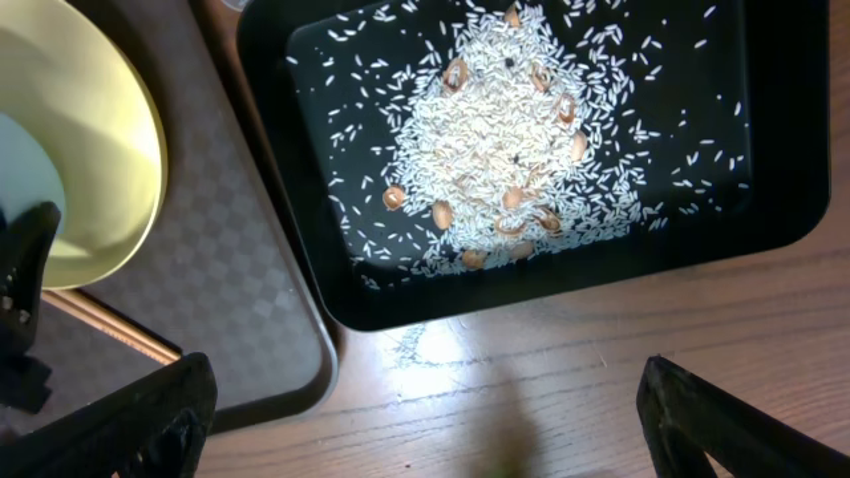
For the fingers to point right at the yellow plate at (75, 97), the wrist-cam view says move up.
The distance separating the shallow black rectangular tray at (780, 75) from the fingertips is 25 cm.
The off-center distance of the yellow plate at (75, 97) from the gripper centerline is 21 cm left.
